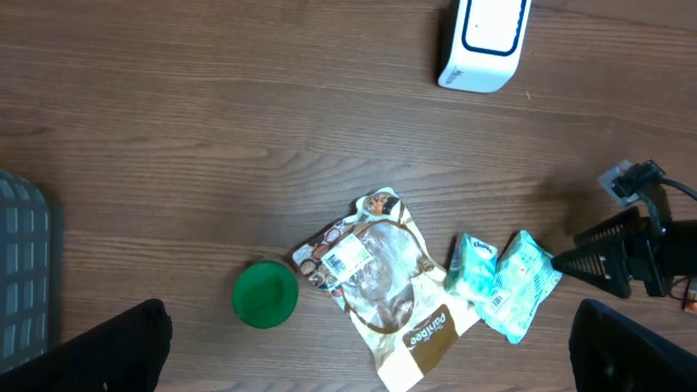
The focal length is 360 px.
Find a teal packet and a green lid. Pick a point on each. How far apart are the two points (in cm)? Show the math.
Teal packet: at (473, 261), depth ~ 43.2 cm
Green lid: at (265, 292), depth ~ 35.7 cm
Gap in the image plane ~ 23.7 cm
Depth gap = 43.2 - 35.7 = 7.5 cm
Distance = sqrt(gap in the image plane**2 + depth gap**2) = sqrt(23.7**2 + 7.5**2) = 24.9 cm
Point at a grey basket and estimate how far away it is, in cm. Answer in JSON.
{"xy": [29, 216], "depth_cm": 34.6}
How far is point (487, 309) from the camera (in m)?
0.452
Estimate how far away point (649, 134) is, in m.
0.527
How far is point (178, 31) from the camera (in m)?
0.450
